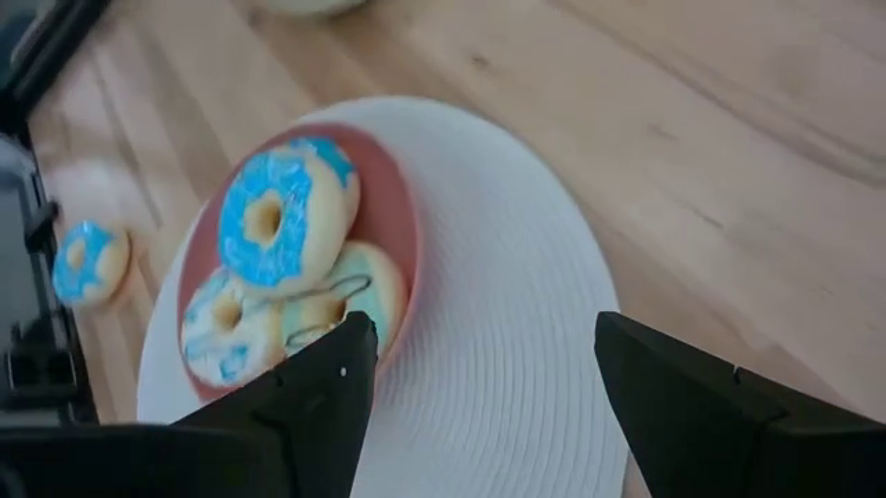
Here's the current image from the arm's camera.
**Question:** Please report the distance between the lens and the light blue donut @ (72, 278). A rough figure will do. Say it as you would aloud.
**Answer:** Forty centimetres

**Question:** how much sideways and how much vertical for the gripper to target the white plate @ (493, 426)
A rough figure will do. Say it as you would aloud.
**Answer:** Right: one centimetre and down: eleven centimetres

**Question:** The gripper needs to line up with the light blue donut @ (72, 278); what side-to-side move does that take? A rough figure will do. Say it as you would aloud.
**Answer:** Left: thirty-four centimetres

